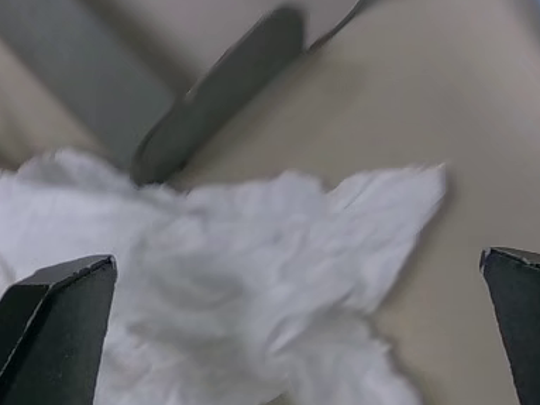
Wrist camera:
Which of the two, the spot at pixel (x=182, y=278) or the spot at pixel (x=398, y=23), is further from the camera?
A) the spot at pixel (x=182, y=278) B) the spot at pixel (x=398, y=23)
B) the spot at pixel (x=398, y=23)
What's the distance between the spot at pixel (x=141, y=335) and the spot at pixel (x=487, y=188)?
A) 0.363 m B) 0.087 m C) 0.178 m D) 0.739 m
B) 0.087 m
In the actual world, the spot at pixel (x=398, y=23) is how far from the spot at pixel (x=261, y=86)?
A) 0.020 m B) 0.041 m C) 0.029 m
B) 0.041 m
How far apart are the spot at pixel (x=182, y=278) and the spot at pixel (x=116, y=378) in real space, point to point?
A) 0.042 m B) 0.068 m C) 0.026 m
C) 0.026 m
What's the depth to the spot at pixel (x=116, y=378)?
A) 0.510 m B) 0.247 m C) 0.120 m D) 0.058 m
C) 0.120 m
The spot at pixel (x=261, y=86) is how far from the camera?
A) 0.220 m B) 0.087 m C) 0.138 m
C) 0.138 m
closer to camera: the spot at pixel (x=487, y=188) or the spot at pixel (x=11, y=393)?
A) the spot at pixel (x=487, y=188) B) the spot at pixel (x=11, y=393)
B) the spot at pixel (x=11, y=393)
